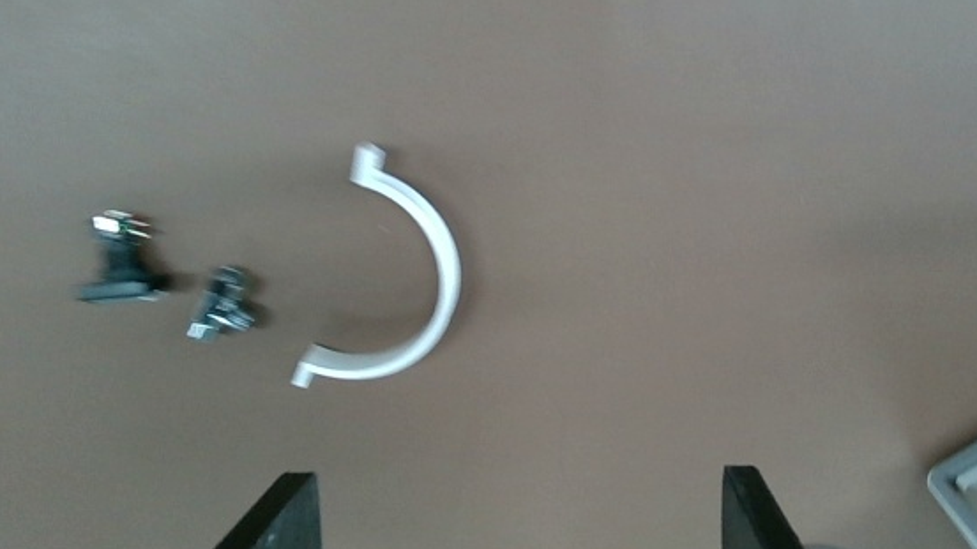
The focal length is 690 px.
1. From this vantage point, how far off is the white curved strip?
roughly 0.522 metres
2. Can you see if the white curved strip is left of the fingertips?
yes
